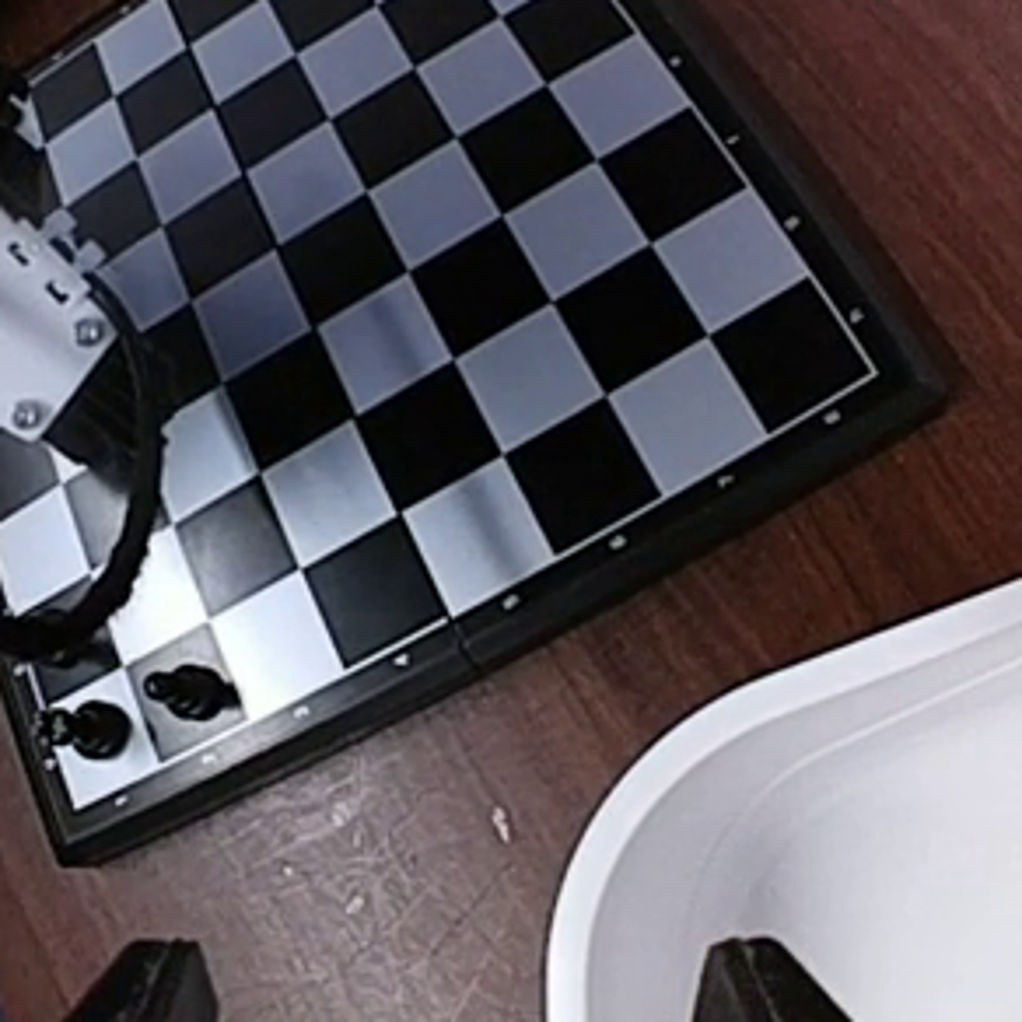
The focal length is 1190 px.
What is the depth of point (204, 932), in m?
0.314
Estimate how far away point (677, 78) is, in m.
0.334
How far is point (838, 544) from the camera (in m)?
0.295
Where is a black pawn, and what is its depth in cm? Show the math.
Location: (194, 694)
Endpoints: (145, 693), (236, 693)
Size in the image = 236 - 145 = 91 px
Actual size ≈ 2.5 cm
Depth = focal length * actual size / size in the image = 1190 * 2.5 / 91 = 32.7 cm
